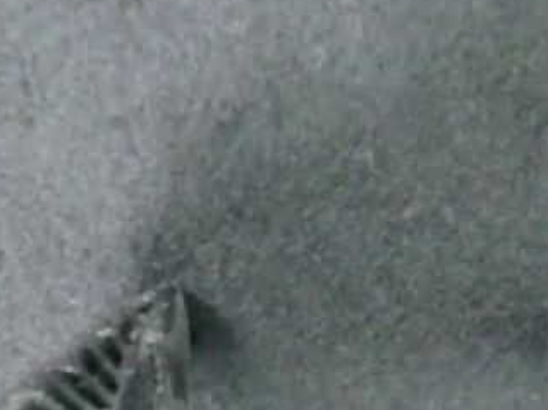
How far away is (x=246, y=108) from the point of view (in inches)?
4.16

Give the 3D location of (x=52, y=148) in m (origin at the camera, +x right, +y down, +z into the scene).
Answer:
(-0.030, -0.008, 0.106)

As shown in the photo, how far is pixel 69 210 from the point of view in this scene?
0.354 feet

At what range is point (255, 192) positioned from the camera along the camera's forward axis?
0.109 m

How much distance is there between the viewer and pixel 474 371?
0.118 meters

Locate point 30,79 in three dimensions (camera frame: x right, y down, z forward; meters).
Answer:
(-0.033, -0.017, 0.103)

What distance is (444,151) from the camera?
0.357 ft

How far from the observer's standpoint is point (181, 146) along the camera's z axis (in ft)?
0.350

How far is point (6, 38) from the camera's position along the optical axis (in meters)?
0.102

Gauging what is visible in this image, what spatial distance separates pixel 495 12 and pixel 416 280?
1.51 inches

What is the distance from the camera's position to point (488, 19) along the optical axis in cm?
10.5

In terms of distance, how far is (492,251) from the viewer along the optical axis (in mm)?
113

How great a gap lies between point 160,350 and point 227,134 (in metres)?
0.030

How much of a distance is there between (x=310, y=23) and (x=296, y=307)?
40mm

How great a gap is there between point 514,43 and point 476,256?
0.030 meters

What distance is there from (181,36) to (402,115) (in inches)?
1.25

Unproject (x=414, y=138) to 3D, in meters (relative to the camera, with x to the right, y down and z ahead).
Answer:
(0.019, -0.009, 0.108)
